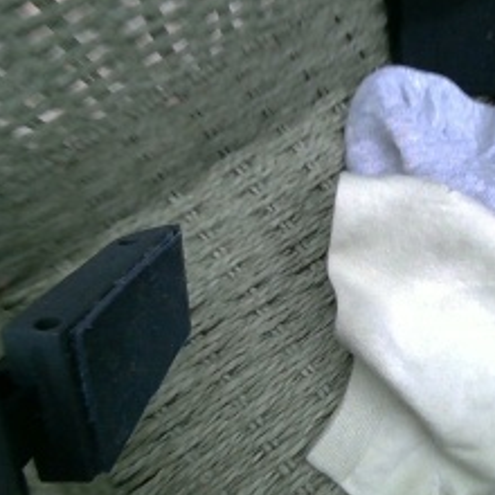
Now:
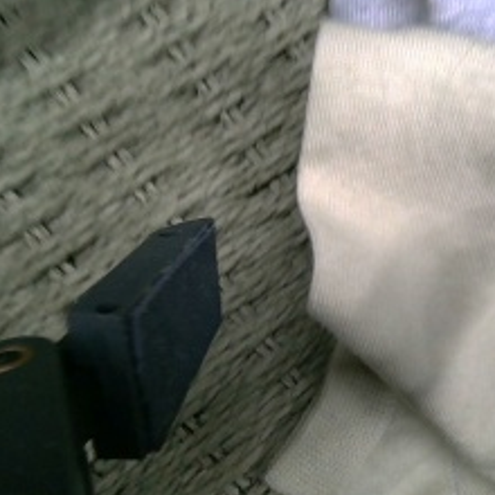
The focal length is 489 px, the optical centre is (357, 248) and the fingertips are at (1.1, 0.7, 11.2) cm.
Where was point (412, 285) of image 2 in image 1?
[398, 323]
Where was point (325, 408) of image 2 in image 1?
[346, 408]
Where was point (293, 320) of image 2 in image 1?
[325, 353]
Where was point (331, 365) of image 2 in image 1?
[350, 380]
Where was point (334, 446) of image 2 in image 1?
[352, 435]
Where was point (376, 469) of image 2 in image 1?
[381, 452]
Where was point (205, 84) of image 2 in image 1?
[271, 207]
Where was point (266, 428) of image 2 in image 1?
[307, 426]
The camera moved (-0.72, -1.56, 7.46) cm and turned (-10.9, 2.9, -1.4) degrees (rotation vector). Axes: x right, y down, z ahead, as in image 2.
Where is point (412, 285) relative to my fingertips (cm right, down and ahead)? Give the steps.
In image 1: (398, 323)
Lens distortion: small
Corrected for the turn = (398, 323) rotated by (10.9, -2.9, 1.4) degrees = (372, 230)
Shift in y = 230 − 285 = -55 px
Pixels from centre = 230 − 248 = -18 px
Depth = (focal length × move down − pixels from centre × move ahead) ÷ shift = (489 × (-1.56) − (-18) × 7.46) ÷ (-55) = (-762.84 − (-134.28)) ÷ (-55) = -628.56 ÷ (-55) = 11.4 cm
Right of the camera = (x − centre x) × depth ÷ focal length = (412 − 357) × 11.4 ÷ 489 = 1.3 cm
Down from the camera = (y − centre y) × depth ÷ focal length = (285 − 248) × 11.4 ÷ 489 = 0.9 cm
Offset = (right, down, depth) − fingertips = (1.3, 0.9, 11.4) − (1.1, 0.7, 11.2) = (0.2, 0.2, 0.2) cm
If I closed now, would that point be between the fingertips? yes
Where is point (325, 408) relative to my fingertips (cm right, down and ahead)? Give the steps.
In image 1: (346, 408)
Lens distortion: small
Corrected for the turn = (346, 408) rotated by (10.9, -2.9, 1.4) degrees = (319, 310)
Shift in y = 310 − 408 = -98 px
Pixels from centre = 310 − 248 = 62 px
Depth = (focal length × move down − pixels from centre × move ahead) ÷ shift = (489 × (-1.56) − 62 × 7.46) ÷ (-98) = (-762.84 − 462.52) ÷ (-98) = -1225.36 ÷ (-98) = 12.5 cm
Right of the camera = (x − centre x) × depth ÷ focal length = (325 − 357) × 12.5 ÷ 489 = -0.8 cm
Down from the camera = (y − centre y) × depth ÷ focal length = (408 − 248) × 12.5 ÷ 489 = 4.1 cm
Offset = (right, down, depth) − fingertips = (-0.8, 4.1, 12.5) − (1.1, 0.7, 11.2) = (-1.9, 3.4, 1.3) cm
If I closed now, would that point be between the fingertips? no
